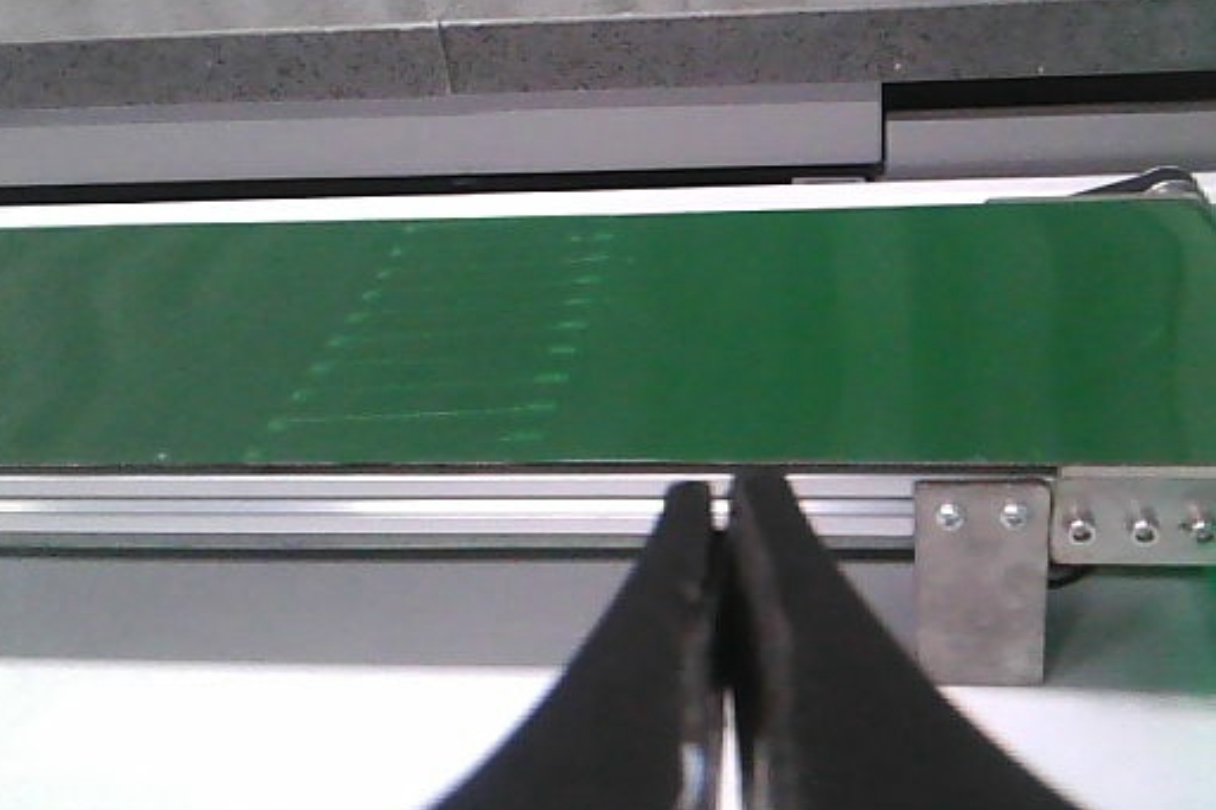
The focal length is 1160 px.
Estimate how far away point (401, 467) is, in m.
0.31
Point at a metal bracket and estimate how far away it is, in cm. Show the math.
Pixel: (977, 531)
Endpoints: (916, 581), (1046, 581)
Apparent size = 1046 − 916 = 130 px
True size ≈ 3.3 cm
Depth = focal length × true size / apparent size = 1160 × 3.3 / 130 = 29.4 cm
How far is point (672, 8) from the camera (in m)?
0.58
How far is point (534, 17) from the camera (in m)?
0.58
